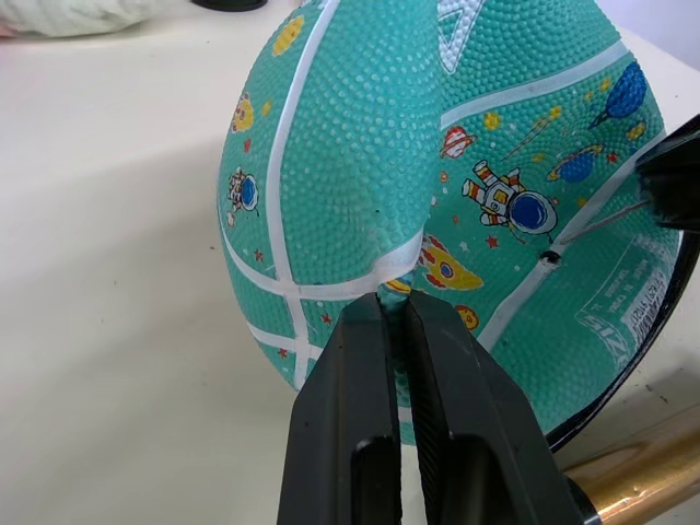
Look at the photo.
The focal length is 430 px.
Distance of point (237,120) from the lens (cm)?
~11.7 centimeters
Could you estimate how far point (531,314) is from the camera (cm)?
~14.3 centimeters
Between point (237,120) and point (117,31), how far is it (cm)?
~35.4 centimeters
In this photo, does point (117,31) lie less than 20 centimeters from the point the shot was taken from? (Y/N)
N
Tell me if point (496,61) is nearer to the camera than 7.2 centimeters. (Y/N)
N
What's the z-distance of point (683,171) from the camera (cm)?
~12.3 centimeters
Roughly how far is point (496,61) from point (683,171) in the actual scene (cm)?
~6.4 centimeters
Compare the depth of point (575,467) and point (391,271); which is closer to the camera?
point (391,271)
